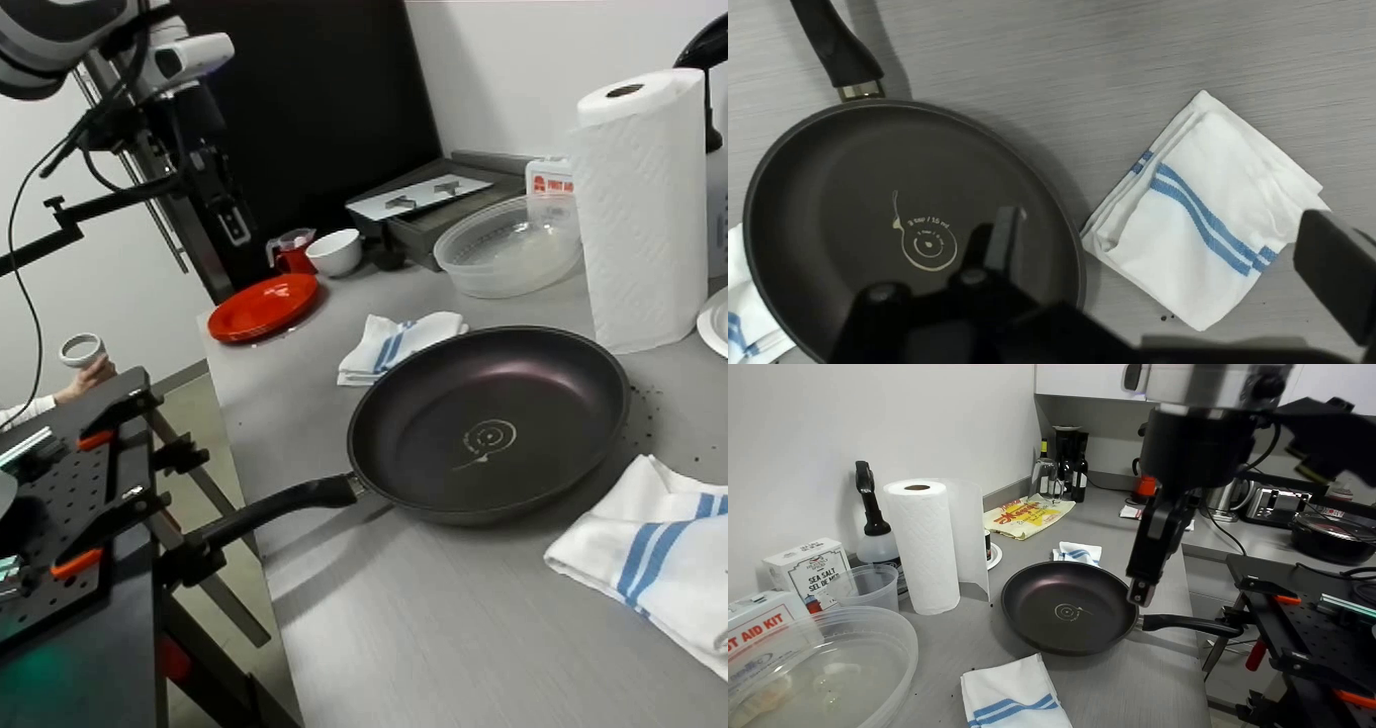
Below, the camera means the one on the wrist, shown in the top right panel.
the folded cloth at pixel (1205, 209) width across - 0.176 metres.
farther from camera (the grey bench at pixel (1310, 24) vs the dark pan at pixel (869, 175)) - The dark pan.
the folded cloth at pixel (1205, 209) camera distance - 0.434 metres.
